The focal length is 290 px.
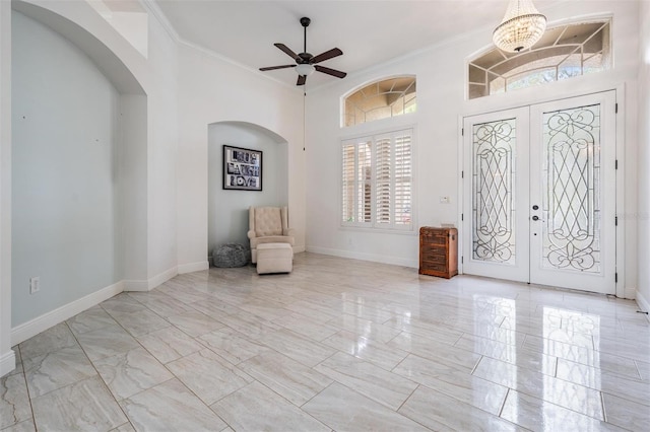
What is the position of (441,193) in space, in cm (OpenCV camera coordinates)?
(197, -39, 493)

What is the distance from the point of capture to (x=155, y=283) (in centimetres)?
404

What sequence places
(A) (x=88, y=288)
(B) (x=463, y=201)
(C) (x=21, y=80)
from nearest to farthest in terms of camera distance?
(C) (x=21, y=80)
(A) (x=88, y=288)
(B) (x=463, y=201)

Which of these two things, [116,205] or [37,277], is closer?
[37,277]

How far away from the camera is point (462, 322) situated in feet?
9.28

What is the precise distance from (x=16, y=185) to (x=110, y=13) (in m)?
2.09

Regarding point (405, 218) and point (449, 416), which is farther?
point (405, 218)

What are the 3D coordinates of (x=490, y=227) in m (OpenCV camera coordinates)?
(2.56, 0.18, 4.51)

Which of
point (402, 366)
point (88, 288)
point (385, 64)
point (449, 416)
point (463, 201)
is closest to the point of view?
point (449, 416)

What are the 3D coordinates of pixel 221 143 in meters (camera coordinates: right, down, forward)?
(-2.05, -1.45, 5.80)

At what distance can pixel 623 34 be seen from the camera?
3516 millimetres

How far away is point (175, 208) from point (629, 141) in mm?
6224

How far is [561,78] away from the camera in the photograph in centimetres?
393

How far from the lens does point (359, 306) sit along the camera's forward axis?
3.29 m

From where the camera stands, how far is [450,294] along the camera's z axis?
372 cm

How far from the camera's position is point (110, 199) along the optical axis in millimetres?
3621

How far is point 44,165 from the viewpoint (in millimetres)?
2723

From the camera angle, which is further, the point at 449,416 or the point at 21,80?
the point at 21,80

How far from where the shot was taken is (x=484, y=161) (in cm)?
454

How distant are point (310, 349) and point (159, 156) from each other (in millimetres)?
3477

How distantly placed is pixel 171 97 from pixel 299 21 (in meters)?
2.26

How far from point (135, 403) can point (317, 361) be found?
1.13 m

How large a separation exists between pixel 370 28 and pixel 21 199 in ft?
15.5
